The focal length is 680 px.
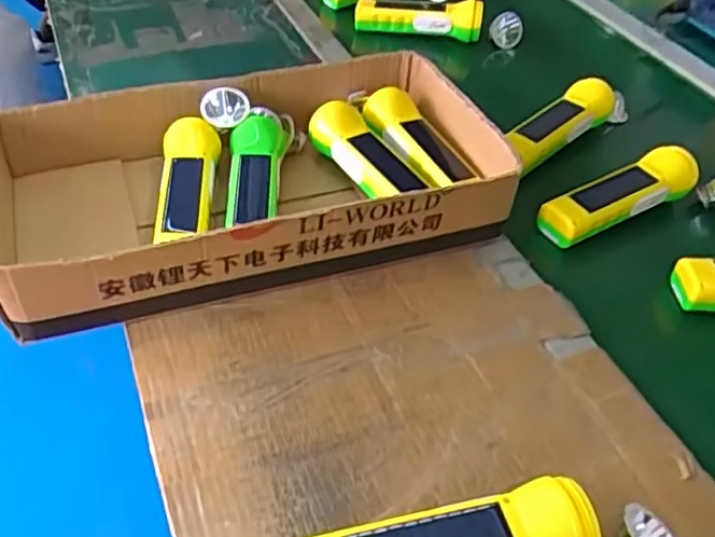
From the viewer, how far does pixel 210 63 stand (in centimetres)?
84.1

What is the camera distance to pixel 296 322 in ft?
1.72

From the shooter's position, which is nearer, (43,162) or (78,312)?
(78,312)

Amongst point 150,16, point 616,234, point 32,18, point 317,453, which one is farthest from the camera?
point 32,18

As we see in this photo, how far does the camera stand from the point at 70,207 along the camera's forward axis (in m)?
0.62

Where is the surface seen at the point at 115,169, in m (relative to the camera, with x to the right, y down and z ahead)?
(-0.230, -0.094, 0.630)

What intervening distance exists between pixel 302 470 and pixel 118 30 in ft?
2.13

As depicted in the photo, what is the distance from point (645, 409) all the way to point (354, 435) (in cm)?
21.0

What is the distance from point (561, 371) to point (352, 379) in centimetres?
15.6

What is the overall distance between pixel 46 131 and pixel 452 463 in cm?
43.9

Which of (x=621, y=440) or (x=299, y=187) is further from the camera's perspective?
(x=299, y=187)

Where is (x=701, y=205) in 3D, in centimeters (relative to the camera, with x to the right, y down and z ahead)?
(33.9, -6.3, 69.5)

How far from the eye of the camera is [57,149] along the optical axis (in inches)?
23.43

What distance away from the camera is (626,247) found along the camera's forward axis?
28.51 inches

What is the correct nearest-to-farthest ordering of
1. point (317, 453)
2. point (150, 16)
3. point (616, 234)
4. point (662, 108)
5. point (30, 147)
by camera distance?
point (317, 453) < point (30, 147) < point (616, 234) < point (150, 16) < point (662, 108)

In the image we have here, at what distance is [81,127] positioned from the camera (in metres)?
0.59

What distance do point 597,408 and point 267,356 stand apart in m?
0.24

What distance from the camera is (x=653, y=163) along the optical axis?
0.68 metres

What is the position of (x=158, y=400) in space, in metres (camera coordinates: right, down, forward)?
(-0.137, 0.091, 0.462)

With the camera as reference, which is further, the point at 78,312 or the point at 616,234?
the point at 616,234

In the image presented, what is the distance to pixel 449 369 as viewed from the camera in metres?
0.51

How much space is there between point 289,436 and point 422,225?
7.95 inches

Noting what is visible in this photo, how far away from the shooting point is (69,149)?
0.60 metres
